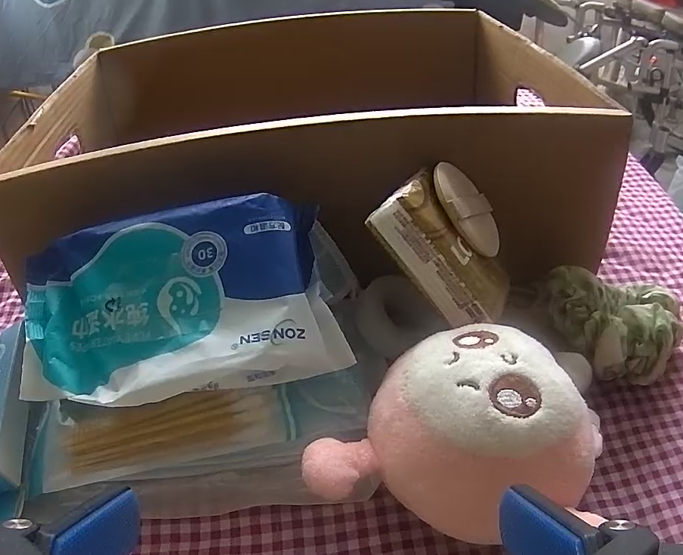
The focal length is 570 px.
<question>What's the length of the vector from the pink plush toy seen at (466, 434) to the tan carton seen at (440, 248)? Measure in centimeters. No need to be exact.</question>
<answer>9</answer>
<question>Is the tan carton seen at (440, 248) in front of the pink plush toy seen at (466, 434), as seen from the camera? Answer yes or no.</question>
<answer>no</answer>
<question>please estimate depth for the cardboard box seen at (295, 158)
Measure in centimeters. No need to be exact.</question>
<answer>26</answer>
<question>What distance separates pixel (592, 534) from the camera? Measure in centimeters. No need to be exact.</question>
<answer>9</answer>
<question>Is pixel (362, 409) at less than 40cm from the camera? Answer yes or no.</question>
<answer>yes</answer>
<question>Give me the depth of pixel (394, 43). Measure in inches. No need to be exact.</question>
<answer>19</answer>
